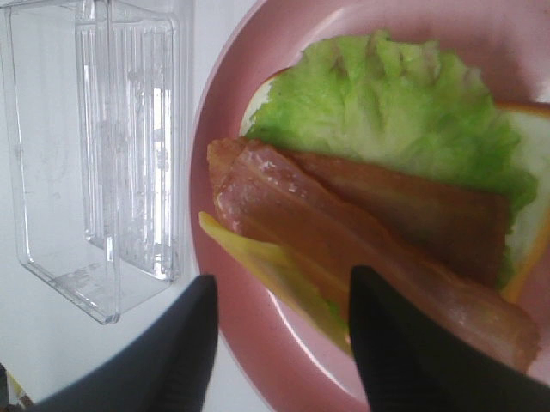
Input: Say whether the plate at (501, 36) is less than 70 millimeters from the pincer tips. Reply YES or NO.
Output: NO
